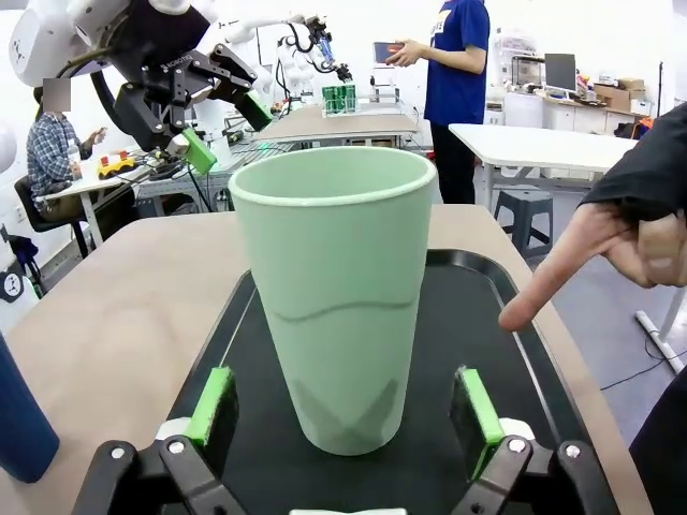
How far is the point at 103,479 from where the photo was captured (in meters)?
0.069

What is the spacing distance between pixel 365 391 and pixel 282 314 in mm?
56

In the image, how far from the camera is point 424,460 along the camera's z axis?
203 mm

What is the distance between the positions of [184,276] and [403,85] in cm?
383.9

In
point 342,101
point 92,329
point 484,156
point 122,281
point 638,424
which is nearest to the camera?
point 92,329

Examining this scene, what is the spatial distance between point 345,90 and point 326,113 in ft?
0.443

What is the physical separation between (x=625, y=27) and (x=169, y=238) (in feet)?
16.096

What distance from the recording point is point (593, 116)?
300.2 cm

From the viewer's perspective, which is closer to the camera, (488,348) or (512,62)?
(488,348)

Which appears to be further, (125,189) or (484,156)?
(125,189)

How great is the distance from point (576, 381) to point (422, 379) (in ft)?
0.390

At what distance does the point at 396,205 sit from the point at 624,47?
487.8 centimetres

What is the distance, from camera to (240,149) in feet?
5.485

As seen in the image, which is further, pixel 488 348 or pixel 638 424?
pixel 638 424

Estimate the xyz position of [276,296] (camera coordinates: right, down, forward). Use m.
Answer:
(-0.028, 0.013, 0.157)

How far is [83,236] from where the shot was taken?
7.256ft

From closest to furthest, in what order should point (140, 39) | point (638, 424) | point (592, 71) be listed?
point (140, 39) → point (638, 424) → point (592, 71)

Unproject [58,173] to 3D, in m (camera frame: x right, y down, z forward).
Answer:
(-1.611, -0.521, 1.703)

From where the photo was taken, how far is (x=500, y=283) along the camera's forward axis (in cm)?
35.2

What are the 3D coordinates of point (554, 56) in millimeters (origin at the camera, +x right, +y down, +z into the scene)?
(1996, -2002, 2923)

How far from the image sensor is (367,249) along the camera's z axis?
0.452ft

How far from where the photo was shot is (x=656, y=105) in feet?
9.353

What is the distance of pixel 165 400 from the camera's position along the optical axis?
257 millimetres
